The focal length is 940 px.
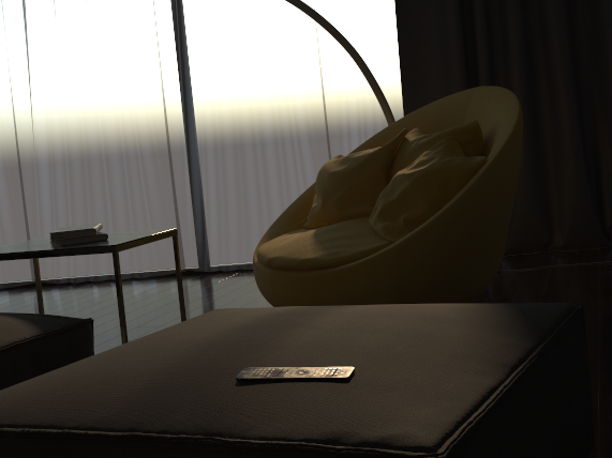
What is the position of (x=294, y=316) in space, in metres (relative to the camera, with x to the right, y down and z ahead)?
(-0.03, 0.19, 2.13)

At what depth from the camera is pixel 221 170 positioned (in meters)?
6.35

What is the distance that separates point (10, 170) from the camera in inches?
263

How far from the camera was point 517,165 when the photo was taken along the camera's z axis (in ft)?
11.9

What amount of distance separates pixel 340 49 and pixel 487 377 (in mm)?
4670

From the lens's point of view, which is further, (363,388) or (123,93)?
(123,93)

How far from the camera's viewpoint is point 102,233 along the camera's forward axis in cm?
326

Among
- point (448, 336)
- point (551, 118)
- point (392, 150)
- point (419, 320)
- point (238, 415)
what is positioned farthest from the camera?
point (551, 118)

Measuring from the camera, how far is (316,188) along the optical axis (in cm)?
444

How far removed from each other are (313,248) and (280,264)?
15cm

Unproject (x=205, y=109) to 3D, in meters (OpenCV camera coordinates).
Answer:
(-0.67, -0.80, 6.34)

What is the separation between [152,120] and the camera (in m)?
6.42

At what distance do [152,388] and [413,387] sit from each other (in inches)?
18.7

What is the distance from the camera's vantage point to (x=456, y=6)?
5518mm

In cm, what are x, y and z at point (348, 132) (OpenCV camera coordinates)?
(28, -63, 611)

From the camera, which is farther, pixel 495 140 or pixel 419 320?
pixel 495 140

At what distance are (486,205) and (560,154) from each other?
2312mm

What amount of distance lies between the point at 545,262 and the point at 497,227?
1911 mm

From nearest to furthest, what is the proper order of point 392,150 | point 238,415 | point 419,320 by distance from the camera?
point 238,415, point 419,320, point 392,150

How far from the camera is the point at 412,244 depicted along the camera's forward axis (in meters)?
3.41

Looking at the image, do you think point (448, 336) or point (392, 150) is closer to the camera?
point (448, 336)

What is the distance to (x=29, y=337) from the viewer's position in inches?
101

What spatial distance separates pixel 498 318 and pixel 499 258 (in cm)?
175
